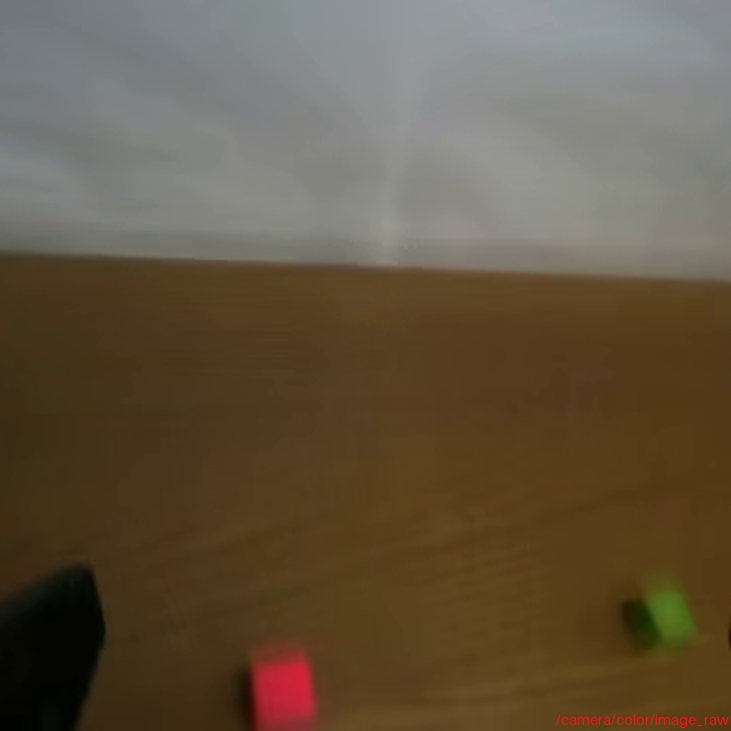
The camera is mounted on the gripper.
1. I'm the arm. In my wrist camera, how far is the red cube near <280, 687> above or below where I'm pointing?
Down 19.6 cm
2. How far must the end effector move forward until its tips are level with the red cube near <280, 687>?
13.6 cm
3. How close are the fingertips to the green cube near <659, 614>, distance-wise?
34.4 cm
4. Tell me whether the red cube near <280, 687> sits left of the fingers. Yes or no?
Yes
